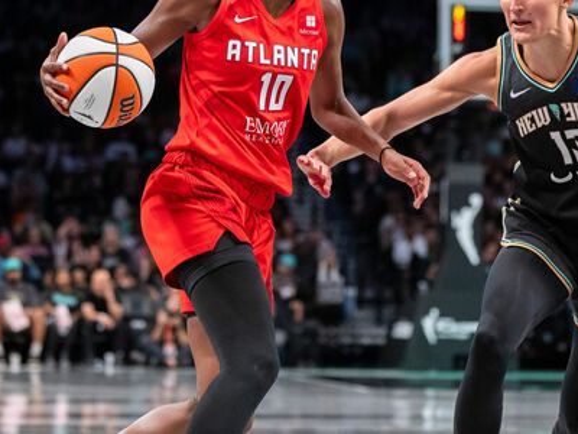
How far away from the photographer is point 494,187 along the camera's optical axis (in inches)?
881

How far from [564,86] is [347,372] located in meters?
12.8

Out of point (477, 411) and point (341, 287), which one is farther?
point (341, 287)

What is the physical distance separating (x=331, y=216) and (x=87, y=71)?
1827 centimetres

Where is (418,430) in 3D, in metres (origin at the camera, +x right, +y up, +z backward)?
(0.81, -1.33, -10.16)

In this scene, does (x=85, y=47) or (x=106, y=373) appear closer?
(x=85, y=47)

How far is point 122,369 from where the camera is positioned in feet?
58.7

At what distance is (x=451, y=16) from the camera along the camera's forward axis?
15946 mm

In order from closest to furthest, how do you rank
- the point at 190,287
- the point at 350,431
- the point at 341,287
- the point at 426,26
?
the point at 190,287, the point at 350,431, the point at 341,287, the point at 426,26

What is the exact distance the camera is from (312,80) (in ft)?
19.0

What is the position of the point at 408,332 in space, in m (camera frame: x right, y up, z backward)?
(1.40, -1.35, -19.09)

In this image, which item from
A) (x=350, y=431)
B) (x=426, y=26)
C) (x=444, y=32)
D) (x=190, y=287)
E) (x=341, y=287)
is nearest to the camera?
(x=190, y=287)

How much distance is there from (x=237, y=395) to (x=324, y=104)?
1.40 m

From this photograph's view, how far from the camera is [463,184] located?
1710 cm

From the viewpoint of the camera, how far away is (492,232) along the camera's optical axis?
20560 mm

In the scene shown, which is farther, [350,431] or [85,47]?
[350,431]

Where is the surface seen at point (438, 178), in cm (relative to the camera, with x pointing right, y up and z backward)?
(214, 55, -2326)

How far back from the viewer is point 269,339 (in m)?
4.99

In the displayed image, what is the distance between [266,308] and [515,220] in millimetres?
1429

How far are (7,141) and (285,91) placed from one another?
18273mm

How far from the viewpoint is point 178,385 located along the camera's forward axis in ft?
48.2

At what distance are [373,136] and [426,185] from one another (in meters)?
0.30

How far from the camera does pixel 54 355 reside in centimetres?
1880
